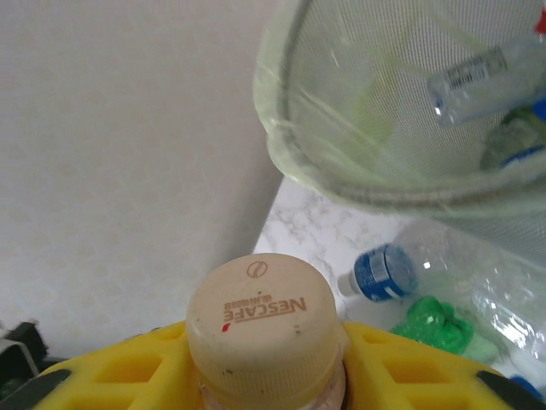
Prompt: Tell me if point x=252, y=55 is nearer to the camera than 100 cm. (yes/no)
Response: Yes

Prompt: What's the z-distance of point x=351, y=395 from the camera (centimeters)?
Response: 7.7 cm

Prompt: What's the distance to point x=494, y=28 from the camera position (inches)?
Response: 11.4 in

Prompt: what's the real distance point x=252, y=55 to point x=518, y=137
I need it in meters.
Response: 0.534 m

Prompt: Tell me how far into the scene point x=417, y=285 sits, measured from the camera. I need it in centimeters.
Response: 39.8 cm

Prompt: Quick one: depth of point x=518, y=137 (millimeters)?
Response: 329 mm

